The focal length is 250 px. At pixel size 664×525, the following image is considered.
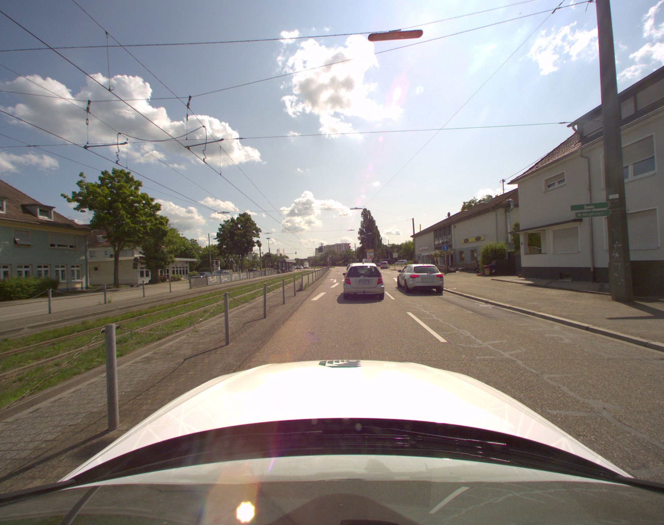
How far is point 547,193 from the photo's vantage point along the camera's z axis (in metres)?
15.0

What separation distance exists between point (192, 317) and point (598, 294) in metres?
14.1

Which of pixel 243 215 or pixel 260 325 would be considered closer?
pixel 260 325

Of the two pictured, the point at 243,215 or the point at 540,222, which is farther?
the point at 243,215

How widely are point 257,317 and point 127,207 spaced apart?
30590mm

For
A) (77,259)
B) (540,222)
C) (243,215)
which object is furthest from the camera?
(243,215)

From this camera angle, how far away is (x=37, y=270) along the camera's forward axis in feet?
76.3

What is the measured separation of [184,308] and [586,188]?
19820mm

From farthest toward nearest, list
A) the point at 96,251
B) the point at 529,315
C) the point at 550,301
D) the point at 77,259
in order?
the point at 96,251, the point at 77,259, the point at 550,301, the point at 529,315

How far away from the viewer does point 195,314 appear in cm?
929

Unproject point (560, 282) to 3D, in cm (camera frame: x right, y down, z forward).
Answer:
(1118, 98, 1227)

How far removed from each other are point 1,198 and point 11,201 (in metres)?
3.12

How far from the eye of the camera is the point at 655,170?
981 cm

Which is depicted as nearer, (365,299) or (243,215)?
(365,299)

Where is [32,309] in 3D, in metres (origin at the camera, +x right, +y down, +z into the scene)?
(-16.82, 2.61, 14.59)

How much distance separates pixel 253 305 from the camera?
9450 millimetres

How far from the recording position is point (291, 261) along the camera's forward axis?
55.8m

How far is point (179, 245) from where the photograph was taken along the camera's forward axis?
37.0 meters

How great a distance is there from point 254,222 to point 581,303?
5597 cm

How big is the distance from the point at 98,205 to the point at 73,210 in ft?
7.65

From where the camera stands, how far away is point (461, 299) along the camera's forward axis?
10176mm

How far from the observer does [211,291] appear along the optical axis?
18130 mm

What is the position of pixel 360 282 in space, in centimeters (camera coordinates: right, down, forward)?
(119, 81, 1052)
